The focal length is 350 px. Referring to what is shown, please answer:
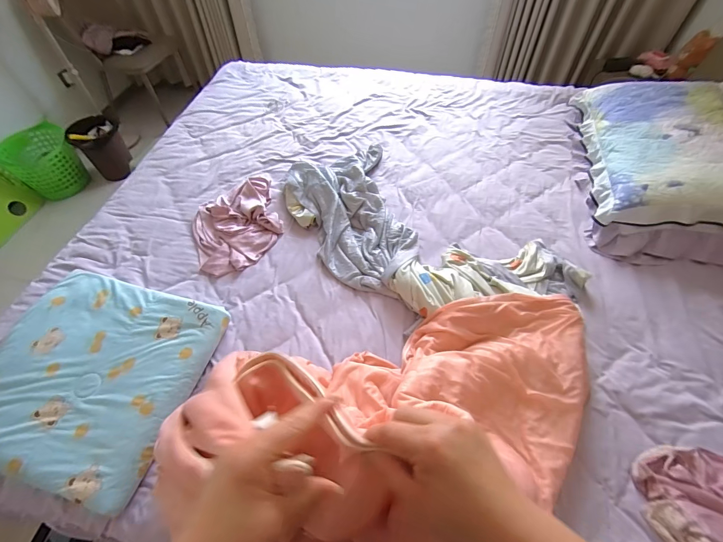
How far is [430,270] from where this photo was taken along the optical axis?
99.8 cm

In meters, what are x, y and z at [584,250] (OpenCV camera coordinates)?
(0.702, -0.065, 1.109)

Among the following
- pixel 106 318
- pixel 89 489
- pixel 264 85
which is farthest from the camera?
pixel 264 85

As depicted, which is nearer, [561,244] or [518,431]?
[518,431]

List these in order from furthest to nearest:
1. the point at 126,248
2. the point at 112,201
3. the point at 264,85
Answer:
the point at 264,85, the point at 112,201, the point at 126,248

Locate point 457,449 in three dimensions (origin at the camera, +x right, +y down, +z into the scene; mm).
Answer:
(69, 129, 255)

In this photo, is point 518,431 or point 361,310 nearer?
point 518,431

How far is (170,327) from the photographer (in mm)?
871

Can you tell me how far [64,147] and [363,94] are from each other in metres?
1.78

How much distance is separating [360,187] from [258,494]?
1042 millimetres

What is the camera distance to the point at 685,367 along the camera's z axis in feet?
2.90

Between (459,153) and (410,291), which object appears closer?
(410,291)

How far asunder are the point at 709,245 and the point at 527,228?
1.648ft

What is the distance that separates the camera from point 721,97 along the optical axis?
4.042 ft

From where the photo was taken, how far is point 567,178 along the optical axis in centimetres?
130.9

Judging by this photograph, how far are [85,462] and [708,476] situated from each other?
130.6 centimetres

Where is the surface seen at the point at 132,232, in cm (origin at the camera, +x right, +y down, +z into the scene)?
(-75.8, -12.7, 116.9)

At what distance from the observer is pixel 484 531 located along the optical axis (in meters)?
0.24

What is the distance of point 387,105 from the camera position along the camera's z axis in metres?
1.60

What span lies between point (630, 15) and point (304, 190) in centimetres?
206.7

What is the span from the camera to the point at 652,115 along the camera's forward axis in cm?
119.6

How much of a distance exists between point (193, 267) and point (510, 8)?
7.084 feet

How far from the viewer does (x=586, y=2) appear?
1.88 meters
